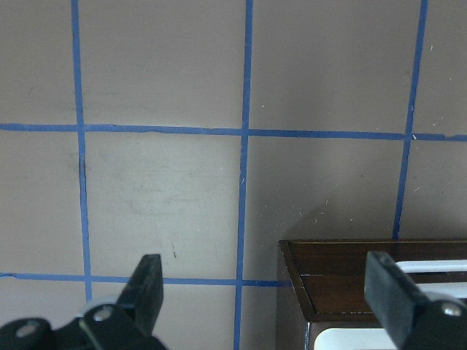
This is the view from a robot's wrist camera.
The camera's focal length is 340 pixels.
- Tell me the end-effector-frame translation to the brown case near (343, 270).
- Right by 111 millimeters; down by 132 millimeters; forward by 242 millimeters
